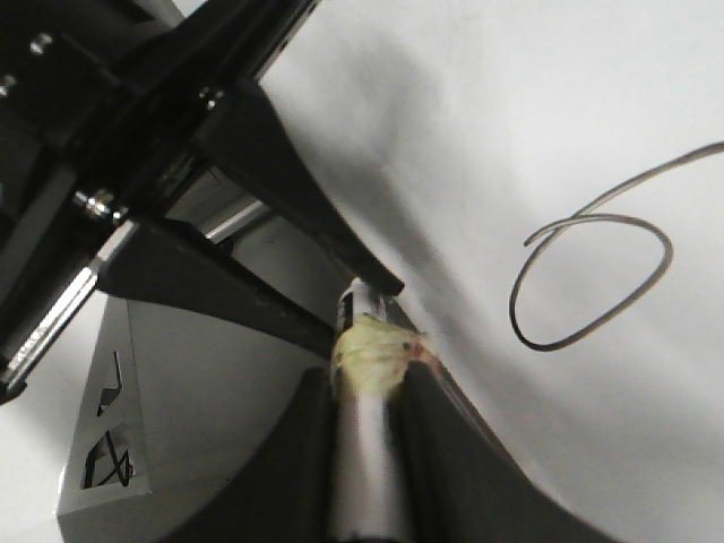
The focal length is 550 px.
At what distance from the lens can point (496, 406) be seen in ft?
0.78

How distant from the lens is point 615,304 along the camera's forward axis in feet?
0.62

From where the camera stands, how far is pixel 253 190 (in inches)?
5.61

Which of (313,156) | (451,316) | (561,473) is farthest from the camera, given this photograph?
(313,156)

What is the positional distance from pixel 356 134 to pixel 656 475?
0.20 meters

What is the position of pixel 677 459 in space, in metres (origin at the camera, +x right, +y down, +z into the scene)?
(0.101, 0.065, 0.181)

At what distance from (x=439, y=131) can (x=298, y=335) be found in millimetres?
115

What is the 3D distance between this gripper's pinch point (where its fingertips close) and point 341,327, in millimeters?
19

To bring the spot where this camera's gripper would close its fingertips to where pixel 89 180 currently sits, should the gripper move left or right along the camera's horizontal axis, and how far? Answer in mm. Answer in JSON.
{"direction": "left", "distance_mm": 71}

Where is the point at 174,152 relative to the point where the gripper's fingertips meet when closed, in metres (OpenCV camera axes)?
(-0.054, -0.061, 0.036)

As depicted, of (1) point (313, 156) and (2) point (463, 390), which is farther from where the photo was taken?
(1) point (313, 156)

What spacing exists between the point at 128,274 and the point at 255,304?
0.04 meters

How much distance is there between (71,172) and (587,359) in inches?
6.87

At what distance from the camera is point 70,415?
51.0 centimetres

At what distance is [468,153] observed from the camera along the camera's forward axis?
232 millimetres

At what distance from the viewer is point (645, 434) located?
188 mm

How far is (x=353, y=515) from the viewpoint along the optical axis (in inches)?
3.04

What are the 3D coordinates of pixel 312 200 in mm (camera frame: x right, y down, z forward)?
(-15, -16, 149)

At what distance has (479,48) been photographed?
220mm

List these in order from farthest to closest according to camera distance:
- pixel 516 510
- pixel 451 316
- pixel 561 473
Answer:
pixel 451 316 > pixel 561 473 > pixel 516 510

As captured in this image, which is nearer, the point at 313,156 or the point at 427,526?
the point at 427,526

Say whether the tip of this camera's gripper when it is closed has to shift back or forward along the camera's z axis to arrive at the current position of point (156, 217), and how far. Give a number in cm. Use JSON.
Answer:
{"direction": "forward", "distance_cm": 4.8}

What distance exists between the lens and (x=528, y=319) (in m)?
0.22

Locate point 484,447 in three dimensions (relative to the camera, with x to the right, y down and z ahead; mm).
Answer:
(18, 28, 83)

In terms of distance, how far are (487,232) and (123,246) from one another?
5.47 inches

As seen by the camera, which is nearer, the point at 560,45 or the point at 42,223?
the point at 42,223

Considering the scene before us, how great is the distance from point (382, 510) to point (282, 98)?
0.993 feet
